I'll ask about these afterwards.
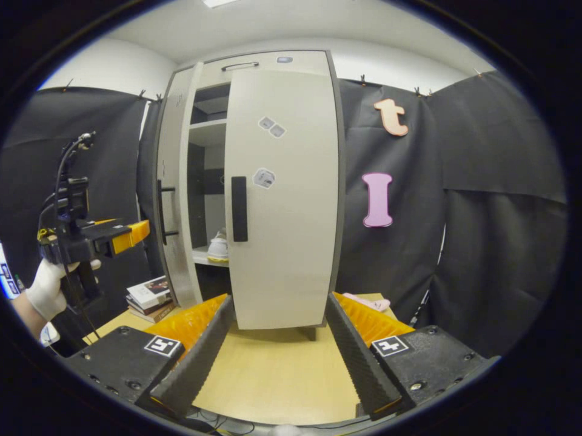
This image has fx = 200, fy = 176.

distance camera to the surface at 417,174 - 87.0cm
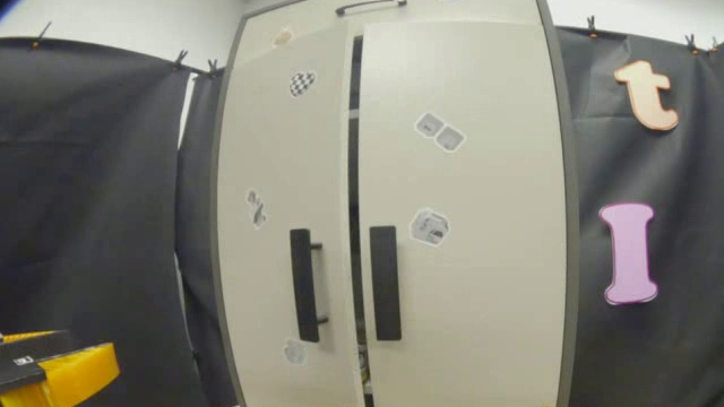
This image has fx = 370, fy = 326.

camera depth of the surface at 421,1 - 50.5cm
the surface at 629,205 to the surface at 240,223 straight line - 92.9cm
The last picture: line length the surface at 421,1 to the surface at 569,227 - 46.1cm
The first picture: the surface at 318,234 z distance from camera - 44.8cm
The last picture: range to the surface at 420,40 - 44.1cm
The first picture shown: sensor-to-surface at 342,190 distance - 43.8cm
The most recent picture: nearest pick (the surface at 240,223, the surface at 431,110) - the surface at 431,110
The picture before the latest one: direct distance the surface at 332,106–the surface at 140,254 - 145.5cm
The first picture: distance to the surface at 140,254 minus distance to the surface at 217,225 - 26.2cm
